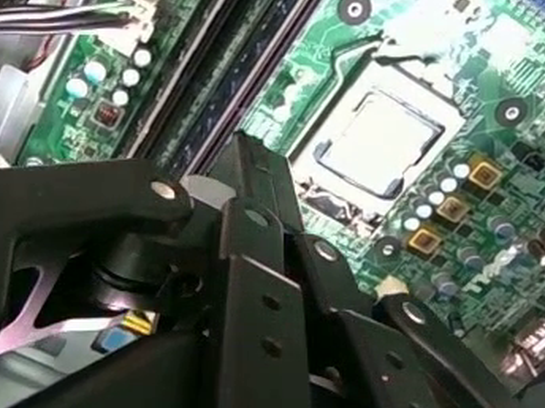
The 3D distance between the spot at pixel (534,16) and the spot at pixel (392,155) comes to 0.069 m.
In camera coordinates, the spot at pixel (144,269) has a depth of 0.108 m.
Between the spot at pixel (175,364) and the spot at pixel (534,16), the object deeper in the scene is the spot at pixel (534,16).
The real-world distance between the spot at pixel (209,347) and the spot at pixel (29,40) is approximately 0.197 m.
